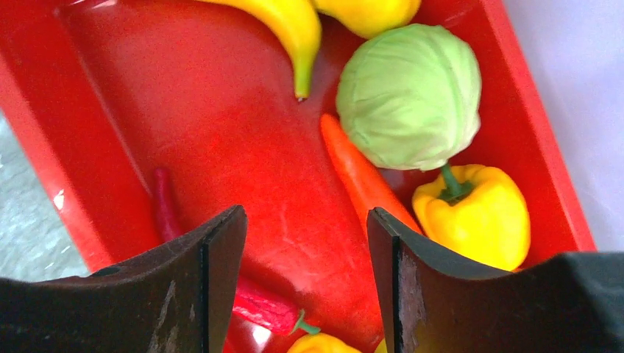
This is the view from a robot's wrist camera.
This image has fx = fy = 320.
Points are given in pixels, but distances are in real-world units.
the spot at x=314, y=48 → the spot at x=272, y=16 length - 1.5 in
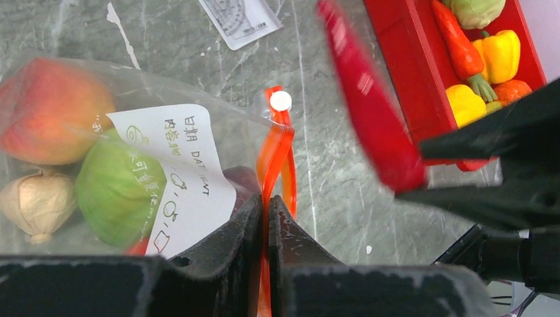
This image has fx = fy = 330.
the spot at x=365, y=138 → the spot at x=414, y=192 length - 2.7 in
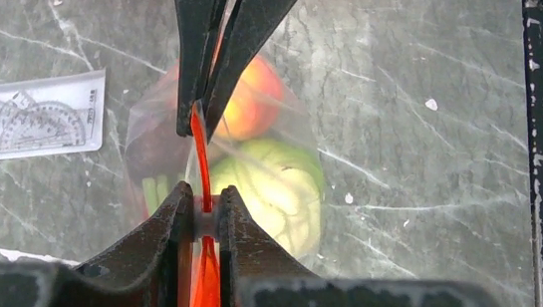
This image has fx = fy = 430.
the spot at x=360, y=241 → the spot at x=183, y=1 length - 10.8 in
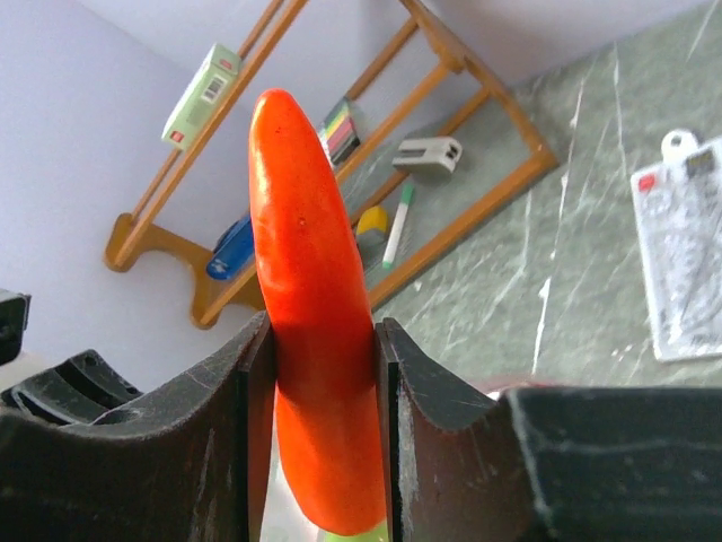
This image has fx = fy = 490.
the spot at x=134, y=94 → the spot at x=500, y=278 length - 24.5 in
